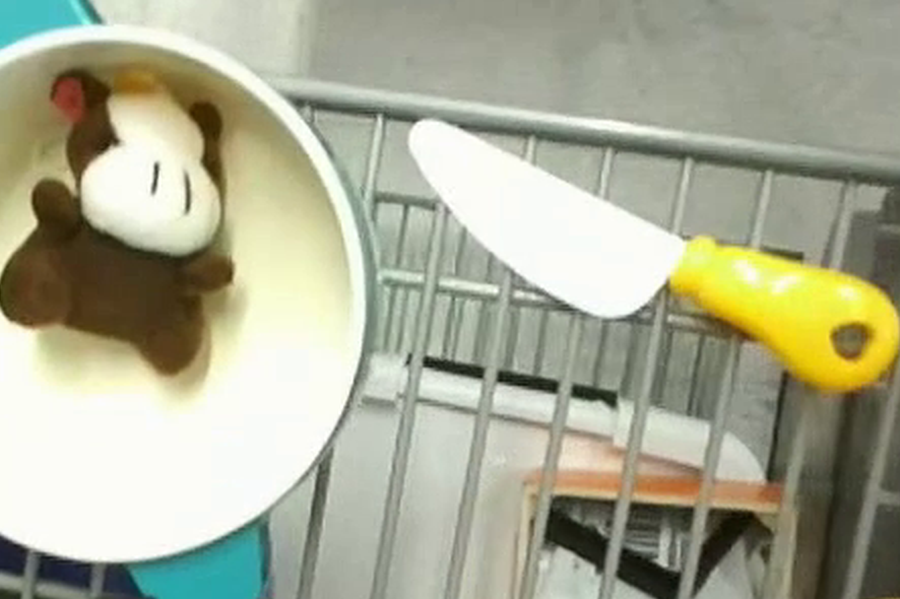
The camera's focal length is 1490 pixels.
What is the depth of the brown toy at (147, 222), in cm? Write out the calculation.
Actual size ≈ 4.7 cm
Endpoints: (32, 191), (217, 241)
Apparent size = √((217 − 32)² + (241 − 191)²) = 192 px
Distance from the camera = focal length × actual size ÷ apparent size = 1490 × 4.7 ÷ 192 = 36.5 cm
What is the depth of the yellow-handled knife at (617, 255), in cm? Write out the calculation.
Actual size ≈ 12.3 cm
Endpoints: (431, 185), (893, 360)
Apparent size = √((893 − 431)² + (360 − 185)²) = 494 px
Distance from the camera = focal length × actual size ÷ apparent size = 1490 × 12.3 ÷ 494 = 37.1 cm
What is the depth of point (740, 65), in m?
1.06
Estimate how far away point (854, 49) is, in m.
1.05
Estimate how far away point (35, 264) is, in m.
0.38
